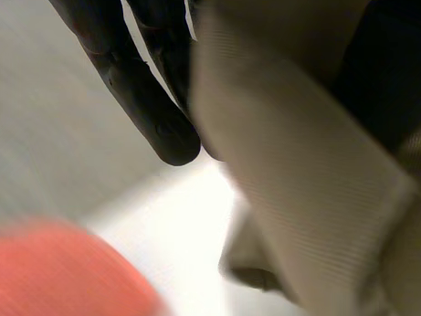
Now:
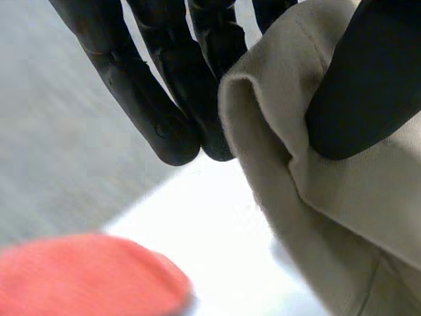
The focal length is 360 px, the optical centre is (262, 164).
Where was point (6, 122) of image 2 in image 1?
[23, 101]
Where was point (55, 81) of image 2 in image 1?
[75, 61]
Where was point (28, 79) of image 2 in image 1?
[48, 57]
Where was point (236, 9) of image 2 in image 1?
out of view
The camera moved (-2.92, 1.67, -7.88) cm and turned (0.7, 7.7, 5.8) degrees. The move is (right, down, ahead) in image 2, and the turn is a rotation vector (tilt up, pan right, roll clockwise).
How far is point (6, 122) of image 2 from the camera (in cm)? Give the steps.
Same point in image 1: (23, 101)
Lens distortion: small
Corrected for the turn = (23, 101) rotated by (-0.7, -7.7, -5.8) degrees = (-59, 129)
Disparity in x = -59 - 6 = -65 px
Pixels from centre = -59 - 262 = -321 px
Depth = (focal length × move right - pixels from centre × move ahead) / disparity = (360 × (-2.92) - (-321) × (-7.88)) / (-65) = (-1051.2 - 2529.48) / (-65) = -3580.68 / (-65) = 55.1 cm
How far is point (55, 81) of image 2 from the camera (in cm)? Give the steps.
Same point in image 1: (75, 61)
Lens distortion: small
Corrected for the turn = (75, 61) rotated by (-0.7, -7.7, -5.8) degrees = (-1, 81)
Disparity in x = -1 - 55 = -56 px
Pixels from centre = -1 - 262 = -263 px
Depth = (focal length × move right - pixels from centre × move ahead) / disparity = (360 × (-2.92) - (-263) × (-7.88)) / (-56) = (-1051.2 - 2072.44) / (-56) = -3123.64 / (-56) = 55.8 cm
